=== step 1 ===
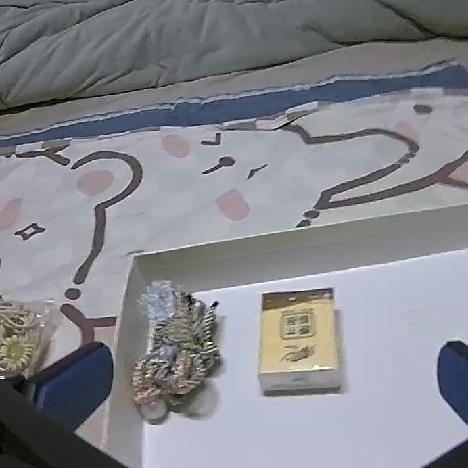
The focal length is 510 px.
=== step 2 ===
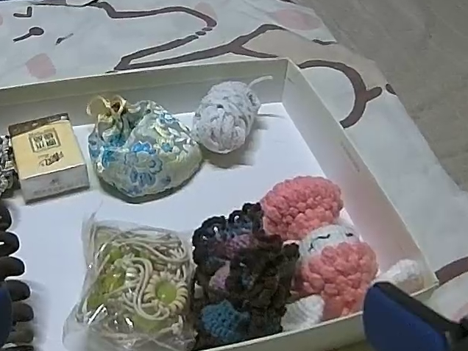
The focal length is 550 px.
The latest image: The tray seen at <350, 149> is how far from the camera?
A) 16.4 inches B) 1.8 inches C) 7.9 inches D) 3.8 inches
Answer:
A) 16.4 inches
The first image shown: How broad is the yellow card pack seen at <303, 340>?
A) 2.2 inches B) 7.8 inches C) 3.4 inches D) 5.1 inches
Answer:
A) 2.2 inches
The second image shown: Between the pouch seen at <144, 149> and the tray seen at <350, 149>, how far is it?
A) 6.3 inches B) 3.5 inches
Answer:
A) 6.3 inches
